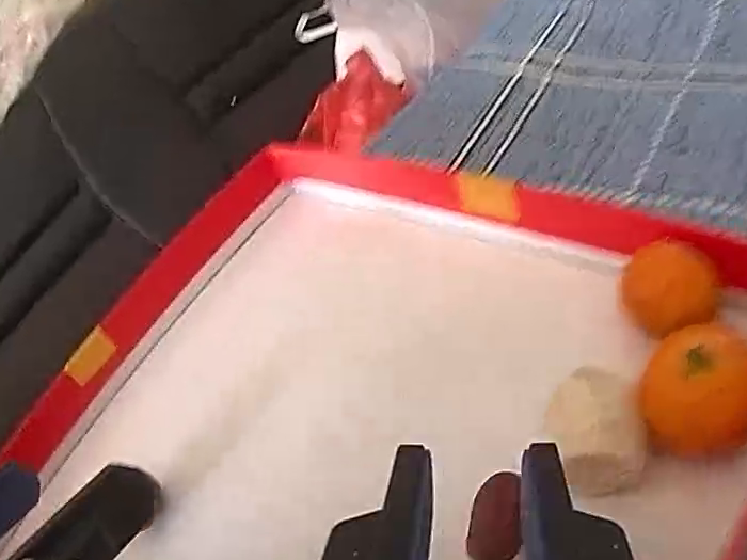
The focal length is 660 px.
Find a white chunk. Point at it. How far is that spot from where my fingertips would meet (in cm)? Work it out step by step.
Where the fingertips would meet: pixel (475, 483), depth ~ 12.9 cm
White chunk: pixel (593, 424), depth ~ 15.9 cm
Ahead = object depth - fingertip depth = 15.9 - 12.9 = 3.0 cm
Right of the fingertips ~ 2.9 cm
Down from the fingertips ~ -0.6 cm
Distance = sqrt(ahead**2 + right**2 + down**2) = sqrt(3.0**2 + 2.9**2 + (-0.6)**2) = 4.2 cm
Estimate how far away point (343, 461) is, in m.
0.20
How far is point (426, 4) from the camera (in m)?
0.69
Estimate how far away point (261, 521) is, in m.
0.20
